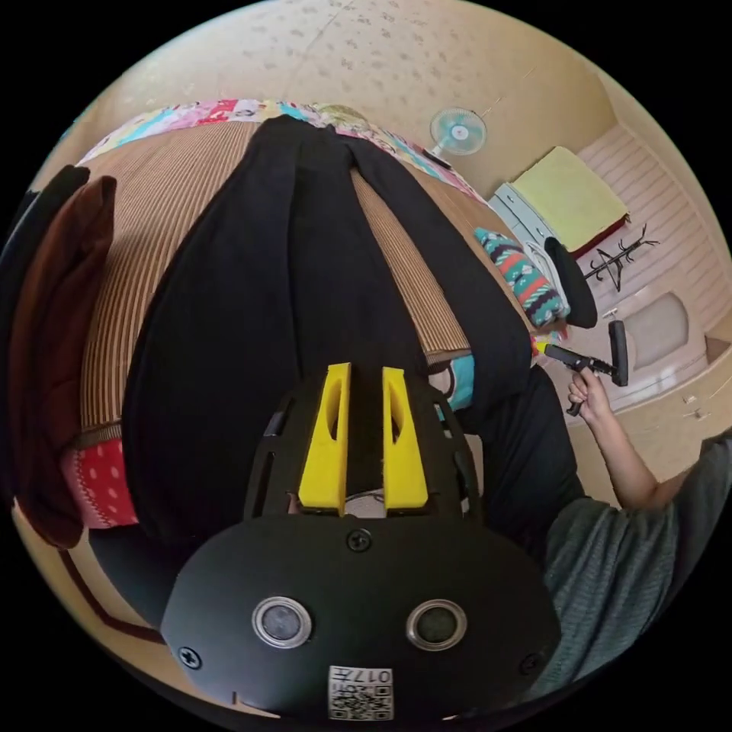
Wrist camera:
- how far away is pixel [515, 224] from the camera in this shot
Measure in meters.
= 1.570
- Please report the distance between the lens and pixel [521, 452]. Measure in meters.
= 0.420
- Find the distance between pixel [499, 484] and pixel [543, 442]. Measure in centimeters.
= 14.6
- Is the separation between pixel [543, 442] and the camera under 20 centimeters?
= nope
